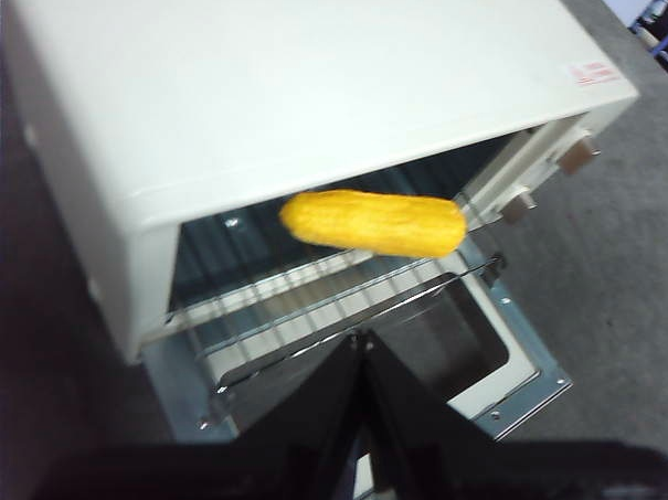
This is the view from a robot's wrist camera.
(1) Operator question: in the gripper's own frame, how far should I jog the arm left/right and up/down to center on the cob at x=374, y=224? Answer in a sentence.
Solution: Shift 0.7 cm right and 2.2 cm down.
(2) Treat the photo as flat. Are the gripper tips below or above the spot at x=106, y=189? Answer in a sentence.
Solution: The gripper tips appear below the spot at x=106, y=189 in the photo.
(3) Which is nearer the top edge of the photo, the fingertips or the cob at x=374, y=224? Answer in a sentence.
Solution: The cob at x=374, y=224 is nearer the top of the photo than the fingertips.
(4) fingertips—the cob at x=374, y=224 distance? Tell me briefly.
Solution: 18.1 cm.
